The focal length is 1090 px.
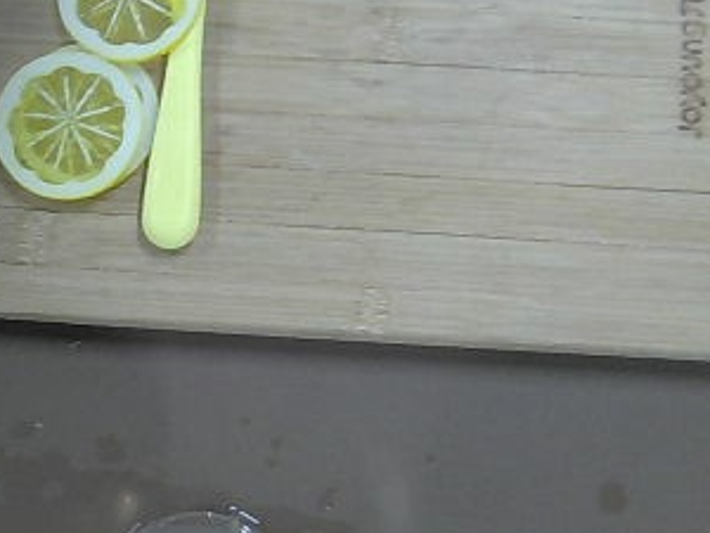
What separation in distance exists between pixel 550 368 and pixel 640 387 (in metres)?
0.036

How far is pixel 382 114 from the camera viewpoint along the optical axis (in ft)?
1.446

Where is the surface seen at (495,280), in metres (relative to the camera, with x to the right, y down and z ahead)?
(0.054, 0.006, 0.435)

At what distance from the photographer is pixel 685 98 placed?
1.491ft

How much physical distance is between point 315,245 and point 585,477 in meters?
0.139

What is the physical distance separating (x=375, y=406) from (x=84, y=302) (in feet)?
0.401

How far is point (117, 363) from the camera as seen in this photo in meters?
0.429

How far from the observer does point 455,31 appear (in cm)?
45.0

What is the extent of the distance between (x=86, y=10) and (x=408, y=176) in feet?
0.467

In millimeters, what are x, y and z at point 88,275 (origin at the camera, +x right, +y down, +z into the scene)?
(-103, 3, 417)

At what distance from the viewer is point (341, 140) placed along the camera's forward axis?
437 mm

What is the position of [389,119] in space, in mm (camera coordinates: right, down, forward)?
(13, -57, 441)

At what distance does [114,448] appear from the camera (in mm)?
423

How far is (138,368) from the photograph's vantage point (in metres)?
0.429

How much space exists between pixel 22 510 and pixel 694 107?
0.307 metres

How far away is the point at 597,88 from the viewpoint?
452 mm

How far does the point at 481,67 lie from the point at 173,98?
0.122m

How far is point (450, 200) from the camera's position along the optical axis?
0.438m
